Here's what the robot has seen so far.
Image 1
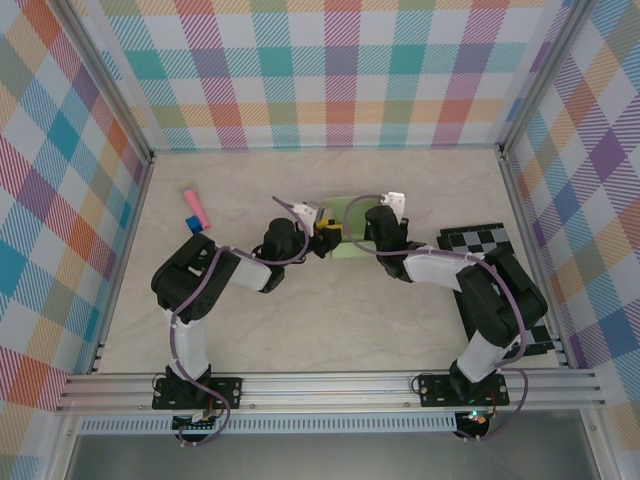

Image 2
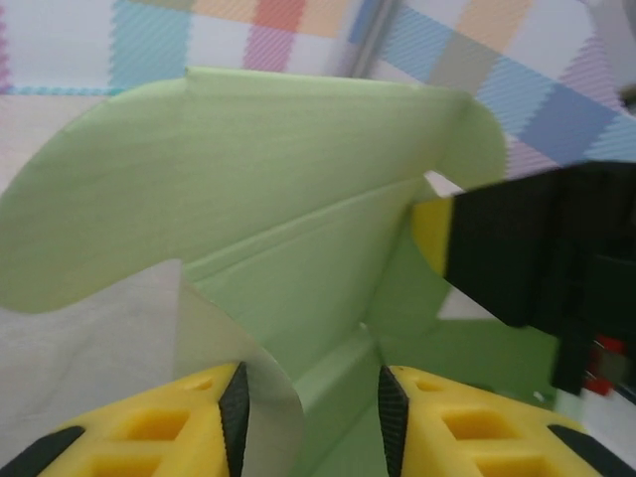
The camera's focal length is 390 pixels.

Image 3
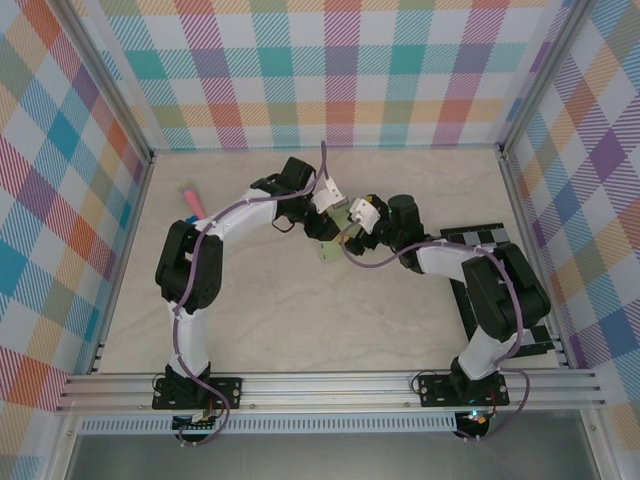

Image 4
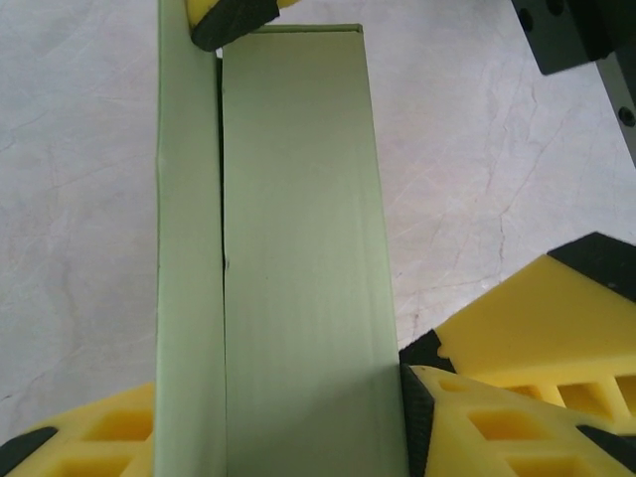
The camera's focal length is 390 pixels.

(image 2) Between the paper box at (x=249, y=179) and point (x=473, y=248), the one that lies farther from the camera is point (x=473, y=248).
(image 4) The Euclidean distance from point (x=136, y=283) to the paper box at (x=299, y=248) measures 12.6 centimetres.
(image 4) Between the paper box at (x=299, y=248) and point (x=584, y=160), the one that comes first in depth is the paper box at (x=299, y=248).
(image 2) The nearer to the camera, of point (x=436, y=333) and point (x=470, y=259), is point (x=470, y=259).
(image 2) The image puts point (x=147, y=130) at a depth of 6.9 centimetres.
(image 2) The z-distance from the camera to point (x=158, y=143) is 7.2 centimetres.
